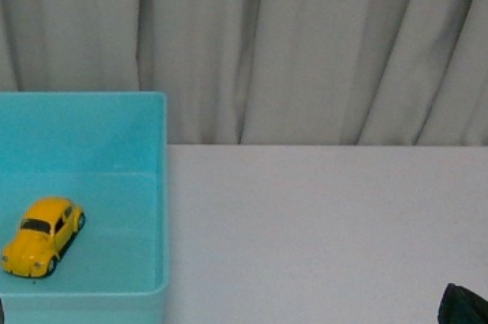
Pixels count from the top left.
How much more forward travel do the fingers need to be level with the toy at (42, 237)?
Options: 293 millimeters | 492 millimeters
293 millimeters
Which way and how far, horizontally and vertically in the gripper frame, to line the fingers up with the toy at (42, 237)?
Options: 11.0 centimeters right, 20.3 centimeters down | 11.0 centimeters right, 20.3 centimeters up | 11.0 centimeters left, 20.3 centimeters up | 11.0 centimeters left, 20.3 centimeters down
11.0 centimeters left, 20.3 centimeters down
